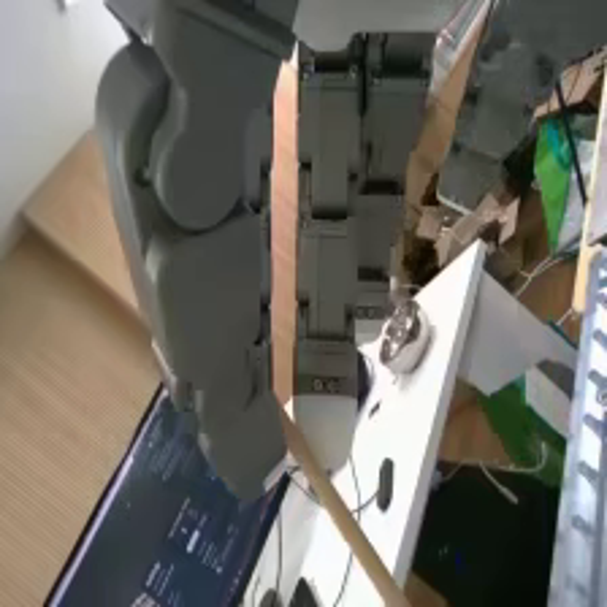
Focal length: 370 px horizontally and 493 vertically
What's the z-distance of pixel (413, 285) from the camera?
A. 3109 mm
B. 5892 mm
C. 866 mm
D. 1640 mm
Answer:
A
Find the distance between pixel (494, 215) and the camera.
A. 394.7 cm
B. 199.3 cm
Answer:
B
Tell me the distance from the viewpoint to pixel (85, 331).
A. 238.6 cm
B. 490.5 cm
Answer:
A
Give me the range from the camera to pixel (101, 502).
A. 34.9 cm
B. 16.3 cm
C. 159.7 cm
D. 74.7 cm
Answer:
D
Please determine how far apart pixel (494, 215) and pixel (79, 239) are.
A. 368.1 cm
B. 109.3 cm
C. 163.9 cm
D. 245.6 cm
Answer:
D
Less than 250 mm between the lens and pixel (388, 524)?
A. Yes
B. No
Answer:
B
